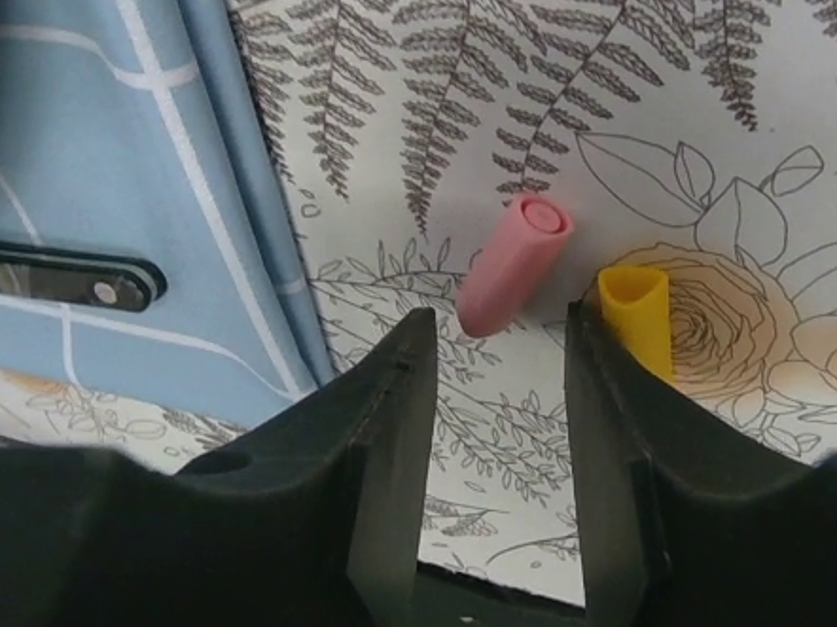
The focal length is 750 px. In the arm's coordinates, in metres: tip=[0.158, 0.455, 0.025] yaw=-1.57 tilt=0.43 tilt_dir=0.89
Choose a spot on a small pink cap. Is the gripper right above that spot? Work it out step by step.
Small pink cap: pixel (514, 262)
Spot straight below the gripper: (501, 327)
Error right in the picture ≈ 0.003 m
Error up in the picture ≈ 0.018 m
Picture right, in the arm's axes = (cos(yaw), sin(yaw)) = (cos(-1.57), sin(-1.57)) = (0.001, -1.000)
Picture up, in the arm's axes = (-sin(yaw), cos(yaw)) = (1.000, 0.001)
Move = error right × picture right + error up × picture up = 0.003 × (0.001, -1.000) + 0.018 × (1.000, 0.001) = (0.018, -0.003) m
New position = tip + move = (0.158, 0.455) + (0.018, -0.003) = (0.176, 0.452) m
Length of the move = √(0.018² + (-0.003)²) = 0.018 m
Lined up (within 0.02 m)? 0.018 < 0.02, so yes
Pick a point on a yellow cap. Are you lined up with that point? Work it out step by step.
Yellow cap: pixel (635, 300)
Spot straight below the gripper: (501, 327)
Error right in the picture ≈ 0.026 m
Error up in the picture ≈ 0.014 m
Picture right, in the arm's axes = (cos(yaw), sin(yaw)) = (cos(-1.57), sin(-1.57)) = (0.001, -1.000)
Picture up, in the arm's axes = (-sin(yaw), cos(yaw)) = (1.000, 0.001)
Move = error right × picture right + error up × picture up = 0.026 × (0.001, -1.000) + 0.014 × (1.000, 0.001) = (0.014, -0.026) m
New position = tip + move = (0.158, 0.455) + (0.014, -0.026) = (0.172, 0.429) m
Length of the move = √(0.014² + (-0.026)²) = 0.030 m
Lined up (within 0.02 m)? 0.030 ≥ 0.02, so no
